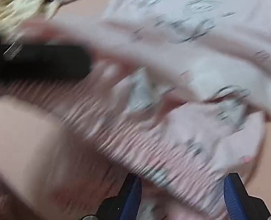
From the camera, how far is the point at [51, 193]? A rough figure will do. 8 inches.
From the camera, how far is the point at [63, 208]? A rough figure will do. 8 inches.
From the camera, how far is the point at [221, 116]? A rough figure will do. 6 inches.
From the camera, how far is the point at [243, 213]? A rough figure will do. 3 inches.
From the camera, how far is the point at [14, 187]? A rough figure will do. 9 inches.
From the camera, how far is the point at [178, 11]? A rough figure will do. 11 inches.
